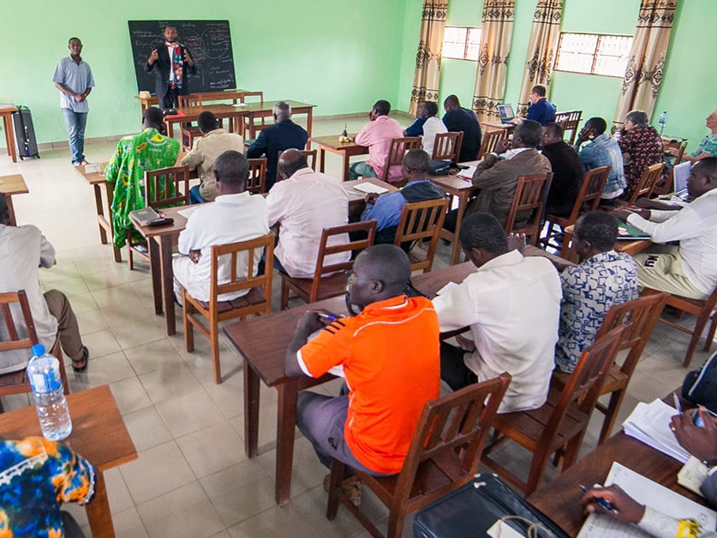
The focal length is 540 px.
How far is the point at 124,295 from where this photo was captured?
3.87 metres

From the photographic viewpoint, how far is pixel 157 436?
2.65 metres

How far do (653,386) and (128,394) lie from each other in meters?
2.97

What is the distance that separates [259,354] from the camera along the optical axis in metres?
2.05

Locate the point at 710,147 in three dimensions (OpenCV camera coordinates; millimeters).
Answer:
(3640, -1252, 5459)

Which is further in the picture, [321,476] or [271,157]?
[271,157]

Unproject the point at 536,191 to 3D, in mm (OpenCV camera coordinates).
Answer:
(1381, -599, 4148)

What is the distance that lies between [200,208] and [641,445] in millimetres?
2592

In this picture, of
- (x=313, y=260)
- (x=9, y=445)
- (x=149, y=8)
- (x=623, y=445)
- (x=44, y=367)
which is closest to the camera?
(x=9, y=445)

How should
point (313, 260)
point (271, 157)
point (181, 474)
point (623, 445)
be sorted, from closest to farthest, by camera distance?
1. point (623, 445)
2. point (181, 474)
3. point (313, 260)
4. point (271, 157)

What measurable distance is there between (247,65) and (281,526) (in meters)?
8.00

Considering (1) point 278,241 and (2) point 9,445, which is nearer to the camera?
(2) point 9,445

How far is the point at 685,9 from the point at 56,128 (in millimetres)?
8329

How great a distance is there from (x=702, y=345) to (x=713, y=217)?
107 centimetres

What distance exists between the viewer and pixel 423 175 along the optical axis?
12.1 feet

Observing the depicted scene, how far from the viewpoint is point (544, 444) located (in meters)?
2.05

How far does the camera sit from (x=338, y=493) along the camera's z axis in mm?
2168

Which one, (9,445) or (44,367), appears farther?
(44,367)

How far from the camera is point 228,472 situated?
2459 millimetres

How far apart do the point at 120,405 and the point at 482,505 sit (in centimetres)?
210

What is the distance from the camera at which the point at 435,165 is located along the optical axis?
477 cm

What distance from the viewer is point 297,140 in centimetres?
492

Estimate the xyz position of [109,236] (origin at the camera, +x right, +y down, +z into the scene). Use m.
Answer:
(-2.13, -0.27, 4.77)
